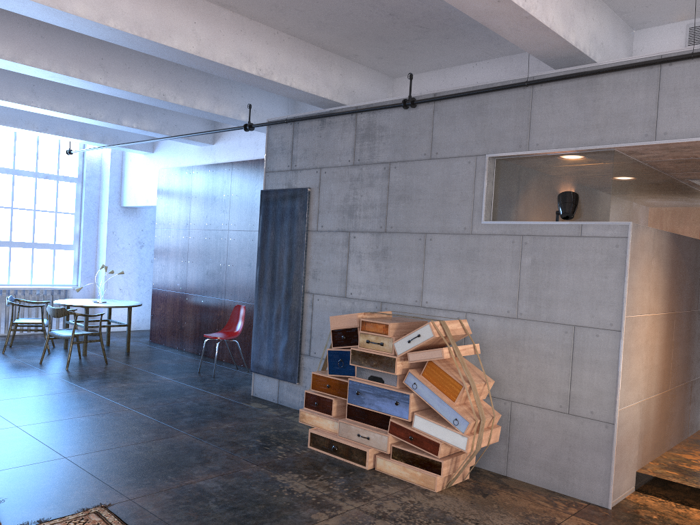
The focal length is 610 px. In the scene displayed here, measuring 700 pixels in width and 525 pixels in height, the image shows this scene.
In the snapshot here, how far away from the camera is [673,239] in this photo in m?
5.28

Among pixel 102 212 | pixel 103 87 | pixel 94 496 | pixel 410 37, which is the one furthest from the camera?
pixel 102 212

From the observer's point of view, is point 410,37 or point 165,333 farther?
point 165,333

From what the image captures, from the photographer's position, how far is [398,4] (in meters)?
5.24

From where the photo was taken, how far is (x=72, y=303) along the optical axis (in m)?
9.34

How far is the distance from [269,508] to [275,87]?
4.14 m

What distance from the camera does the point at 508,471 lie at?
508cm

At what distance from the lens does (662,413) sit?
5371 millimetres

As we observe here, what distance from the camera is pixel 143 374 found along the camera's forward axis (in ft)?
27.1

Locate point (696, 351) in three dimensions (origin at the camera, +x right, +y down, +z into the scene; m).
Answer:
(3.23, 0.76, 6.09)

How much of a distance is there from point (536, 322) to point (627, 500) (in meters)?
1.53

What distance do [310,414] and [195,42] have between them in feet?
11.5

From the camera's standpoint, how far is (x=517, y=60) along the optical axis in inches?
247

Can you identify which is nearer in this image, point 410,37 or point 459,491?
point 459,491

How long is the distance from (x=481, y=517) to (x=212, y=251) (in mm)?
6879

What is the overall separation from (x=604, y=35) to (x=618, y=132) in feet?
3.42

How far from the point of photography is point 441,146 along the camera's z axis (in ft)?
18.4

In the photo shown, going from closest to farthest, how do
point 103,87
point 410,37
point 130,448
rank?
point 130,448 → point 410,37 → point 103,87

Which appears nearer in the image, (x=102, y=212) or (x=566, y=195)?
(x=566, y=195)

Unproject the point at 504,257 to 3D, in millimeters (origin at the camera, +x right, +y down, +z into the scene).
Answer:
(1092, -156, 5149)

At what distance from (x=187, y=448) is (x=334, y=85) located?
158 inches

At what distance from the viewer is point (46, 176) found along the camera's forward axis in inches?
451

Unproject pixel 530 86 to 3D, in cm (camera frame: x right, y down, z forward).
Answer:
(128, -157, 502)
